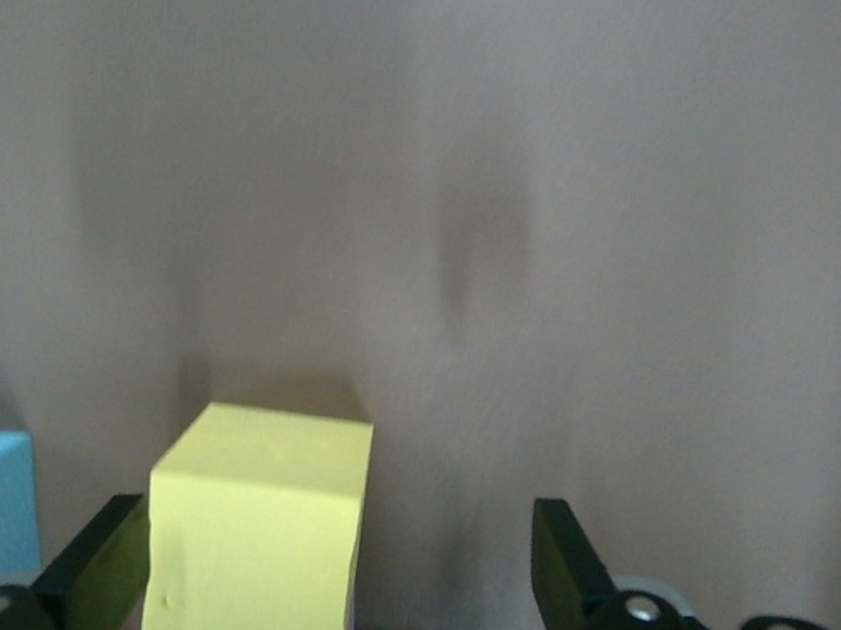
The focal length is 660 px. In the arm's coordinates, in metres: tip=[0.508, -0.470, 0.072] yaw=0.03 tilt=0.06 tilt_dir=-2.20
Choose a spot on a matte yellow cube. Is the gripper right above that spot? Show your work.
Matte yellow cube: at (258, 492)
Going straight down, the gripper lands at: (345, 507)
Gap right in the picture ~ -0.023 m
Gap up in the picture ~ 0.006 m
Picture right, in the arm's axes = (cos(yaw), sin(yaw)) = (cos(0.03), sin(0.03)) = (1.000, 0.030)
Picture up, in the arm's axes = (-sin(yaw), cos(yaw)) = (-0.030, 1.000)
Move = gap right * picture right + gap up * picture up = -0.023 * (1.000, 0.030) + 0.006 * (-0.030, 1.000) = (-0.023, 0.005) m
New position = tip + move = (0.508, -0.470) + (-0.023, 0.005) = (0.485, -0.465) m
Distance to move = sqrt((-0.023)**2 + 0.005**2) = 0.024 m
Lined up (within 0.02 m)? 0.024 >= 0.02, so no
